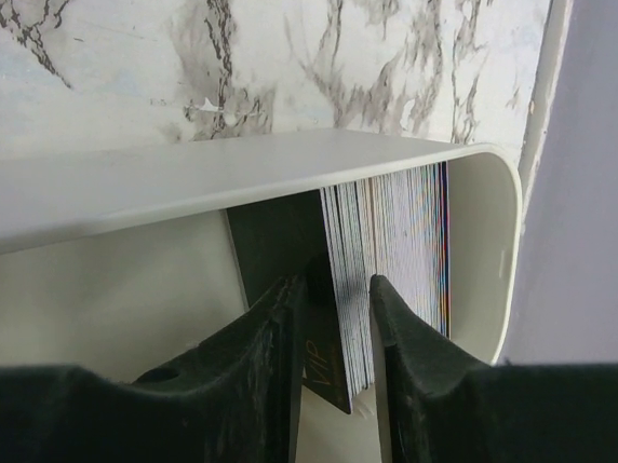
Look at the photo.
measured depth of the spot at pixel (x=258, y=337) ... 9.3 cm
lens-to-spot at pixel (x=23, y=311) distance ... 14.7 cm
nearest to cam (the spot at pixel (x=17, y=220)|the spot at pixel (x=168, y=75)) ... the spot at pixel (x=17, y=220)
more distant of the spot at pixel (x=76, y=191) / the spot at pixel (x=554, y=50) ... the spot at pixel (x=554, y=50)
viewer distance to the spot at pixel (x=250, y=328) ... 10.0 cm
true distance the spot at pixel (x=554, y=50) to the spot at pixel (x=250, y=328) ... 32.7 cm
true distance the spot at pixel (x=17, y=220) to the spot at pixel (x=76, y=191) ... 1.9 cm
